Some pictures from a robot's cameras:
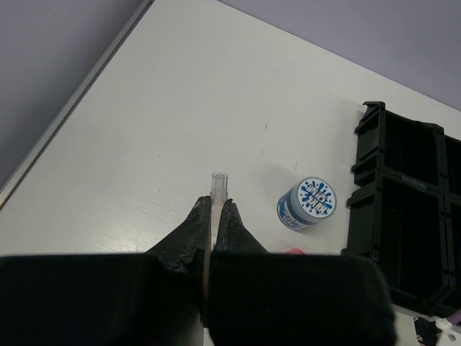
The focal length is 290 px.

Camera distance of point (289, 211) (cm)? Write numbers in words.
Forty-two centimetres.

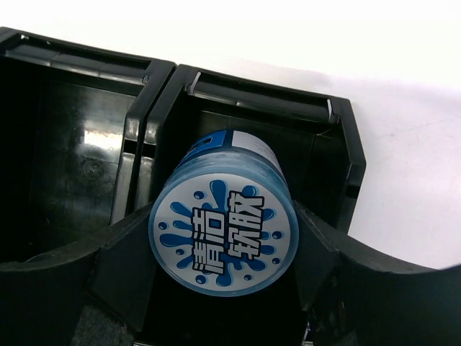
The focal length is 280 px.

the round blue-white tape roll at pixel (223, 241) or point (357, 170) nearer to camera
The round blue-white tape roll at pixel (223, 241).

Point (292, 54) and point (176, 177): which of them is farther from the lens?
Point (292, 54).

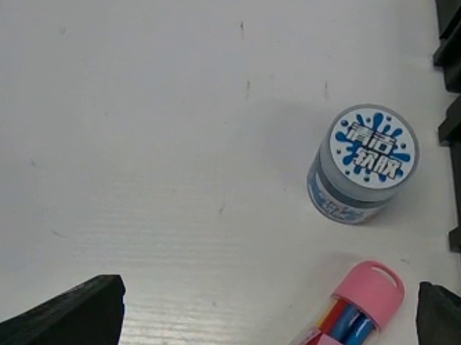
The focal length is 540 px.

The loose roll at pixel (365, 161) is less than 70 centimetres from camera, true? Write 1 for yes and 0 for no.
1

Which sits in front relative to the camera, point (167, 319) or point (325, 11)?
Point (167, 319).

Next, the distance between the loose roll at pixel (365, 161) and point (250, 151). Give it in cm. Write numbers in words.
Ten centimetres.

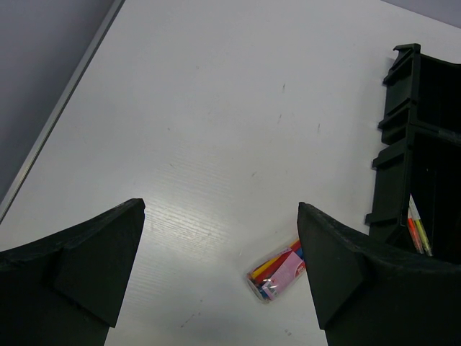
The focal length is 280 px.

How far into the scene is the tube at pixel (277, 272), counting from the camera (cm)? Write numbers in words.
Thirty-three centimetres.

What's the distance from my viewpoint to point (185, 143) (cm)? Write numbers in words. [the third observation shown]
Forty-two centimetres.

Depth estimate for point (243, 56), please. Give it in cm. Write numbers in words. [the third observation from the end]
Twenty-two centimetres.

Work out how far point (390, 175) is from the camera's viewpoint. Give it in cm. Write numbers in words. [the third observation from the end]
Twenty-three centimetres.

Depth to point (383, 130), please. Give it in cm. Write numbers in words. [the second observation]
Twenty-three centimetres.

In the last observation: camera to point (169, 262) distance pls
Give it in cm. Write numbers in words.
Thirty-six centimetres.

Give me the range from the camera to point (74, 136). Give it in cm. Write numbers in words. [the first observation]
Forty-three centimetres.

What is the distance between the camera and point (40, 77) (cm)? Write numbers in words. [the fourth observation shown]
Forty centimetres.

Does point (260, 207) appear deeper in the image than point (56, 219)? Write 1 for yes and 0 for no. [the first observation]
1

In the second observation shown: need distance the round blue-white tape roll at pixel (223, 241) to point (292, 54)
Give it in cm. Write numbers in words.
Seventeen centimetres.

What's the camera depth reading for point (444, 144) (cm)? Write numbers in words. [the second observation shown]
Twenty-three centimetres.

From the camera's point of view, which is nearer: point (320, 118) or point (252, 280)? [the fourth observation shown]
Point (252, 280).

